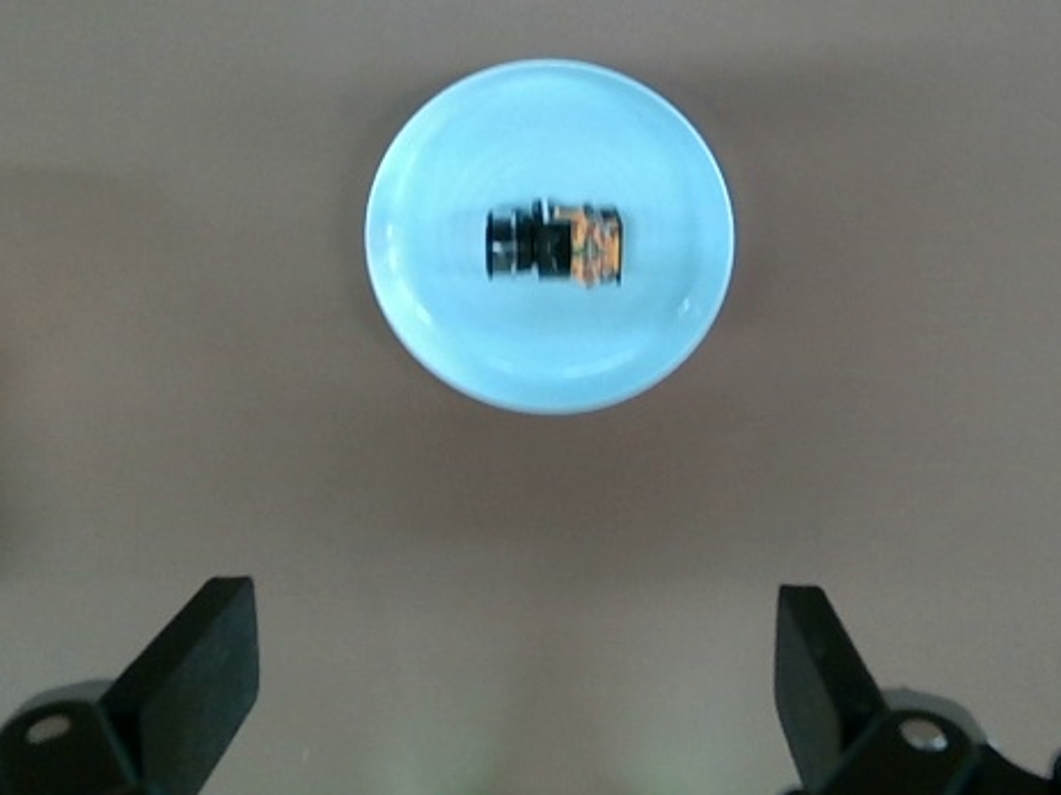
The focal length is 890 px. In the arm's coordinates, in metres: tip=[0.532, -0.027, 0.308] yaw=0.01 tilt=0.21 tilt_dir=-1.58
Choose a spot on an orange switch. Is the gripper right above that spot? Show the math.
Orange switch: at (560, 246)
Spot straight below the gripper: (555, 214)
Error right in the picture: about 0.002 m
Error up in the picture: about -0.014 m
Picture right, in the arm's axes = (cos(yaw), sin(yaw)) = (cos(0.01), sin(0.01)) = (1.000, 0.010)
Picture up, in the arm's axes = (-sin(yaw), cos(yaw)) = (-0.010, 1.000)
Move = error right * picture right + error up * picture up = 0.002 * (1.000, 0.010) + (-0.014) * (-0.010, 1.000) = (0.002, -0.014) m
New position = tip + move = (0.532, -0.027) + (0.002, -0.014) = (0.534, -0.041) m
Length of the move = sqrt(0.002^2 + (-0.014)^2) = 0.014 m
Lined up (within 0.02 m)? 0.014 < 0.02, so yes
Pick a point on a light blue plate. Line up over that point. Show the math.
Light blue plate: at (441, 168)
Spot straight below the gripper: (555, 214)
Error right in the picture: about -0.059 m
Error up in the picture: about 0.021 m
Picture right, in the arm's axes = (cos(yaw), sin(yaw)) = (cos(0.01), sin(0.01)) = (1.000, 0.010)
Picture up, in the arm's axes = (-sin(yaw), cos(yaw)) = (-0.010, 1.000)
Move = error right * picture right + error up * picture up = -0.059 * (1.000, 0.010) + 0.021 * (-0.010, 1.000) = (-0.059, 0.020) m
New position = tip + move = (0.532, -0.027) + (-0.059, 0.020) = (0.473, -0.007) m
Length of the move = sqrt((-0.059)^2 + 0.020^2) = 0.062 m
Lined up before moving (within 0.02 m)? 0.062 >= 0.02, so no
